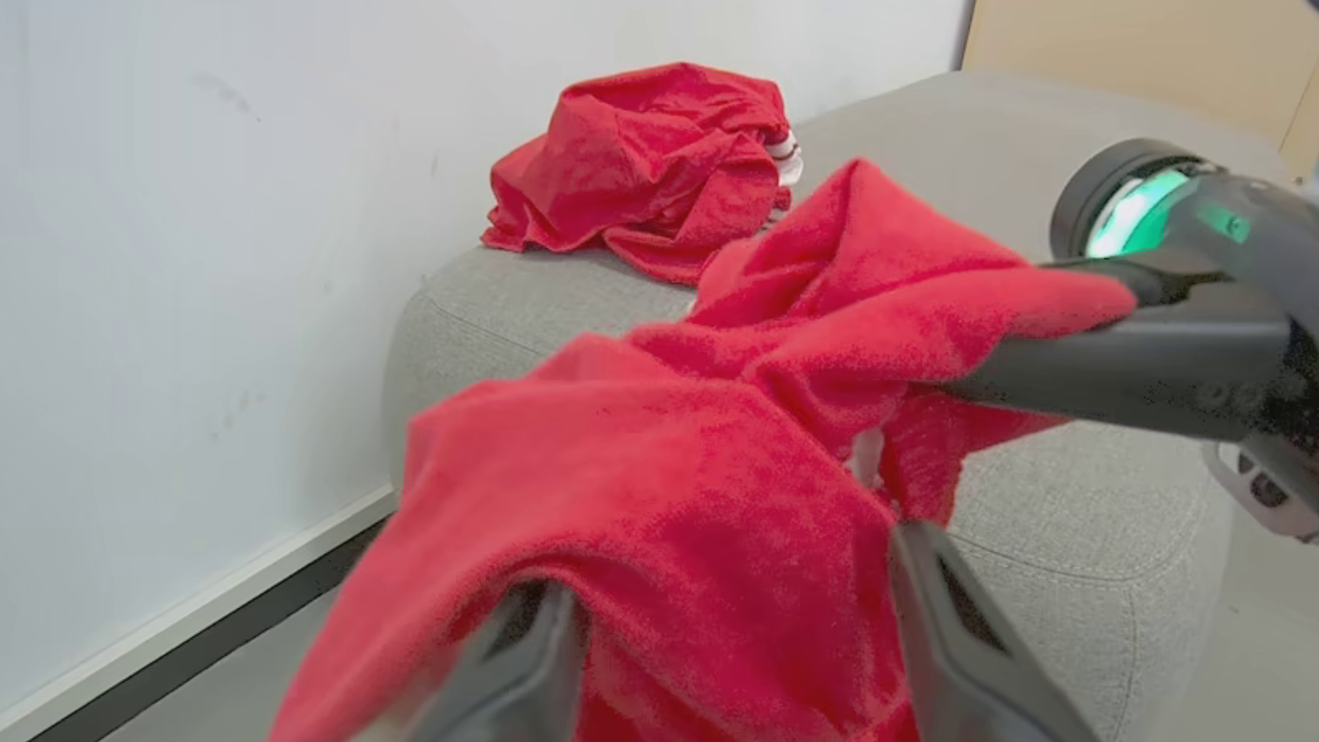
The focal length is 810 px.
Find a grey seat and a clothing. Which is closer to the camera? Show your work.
Grey seat: at (1091, 506), depth: about 41.0 cm
Clothing: at (658, 171), depth: about 50.6 cm
Depths: 41.0 < 50.6
Answer: grey seat
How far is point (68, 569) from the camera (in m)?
0.559
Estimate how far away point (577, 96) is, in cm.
51.7
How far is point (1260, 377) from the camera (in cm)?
13.8
